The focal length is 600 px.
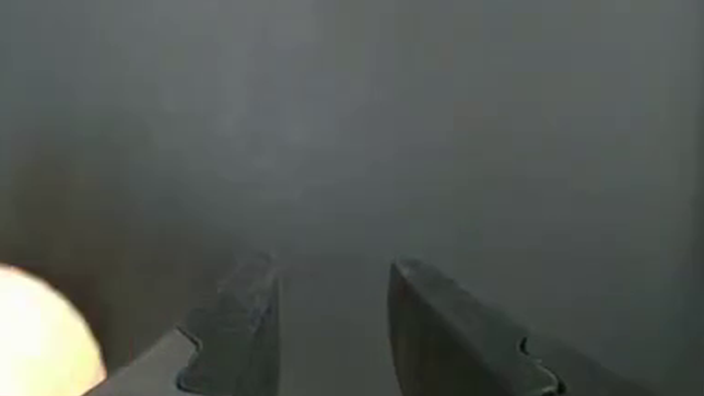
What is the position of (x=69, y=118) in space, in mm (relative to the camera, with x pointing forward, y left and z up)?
(222, 111, 31)

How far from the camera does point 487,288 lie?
284 millimetres

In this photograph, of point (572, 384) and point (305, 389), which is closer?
point (572, 384)

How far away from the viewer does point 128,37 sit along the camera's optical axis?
23.0 centimetres

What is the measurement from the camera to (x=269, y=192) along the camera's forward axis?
0.819ft

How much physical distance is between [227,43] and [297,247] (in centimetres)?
9.1

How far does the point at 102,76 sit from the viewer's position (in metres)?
0.226

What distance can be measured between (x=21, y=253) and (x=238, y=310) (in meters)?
0.174

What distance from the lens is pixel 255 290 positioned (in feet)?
0.290

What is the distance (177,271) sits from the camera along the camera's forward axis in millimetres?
235

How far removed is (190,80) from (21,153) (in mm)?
72

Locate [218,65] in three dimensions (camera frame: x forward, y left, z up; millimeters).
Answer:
(243, 56, 56)

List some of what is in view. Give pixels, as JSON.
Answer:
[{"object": "tray floor", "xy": [330, 39]}]

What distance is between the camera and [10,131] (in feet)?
0.700

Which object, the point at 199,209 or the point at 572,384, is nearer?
the point at 572,384

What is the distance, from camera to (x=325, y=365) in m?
0.254
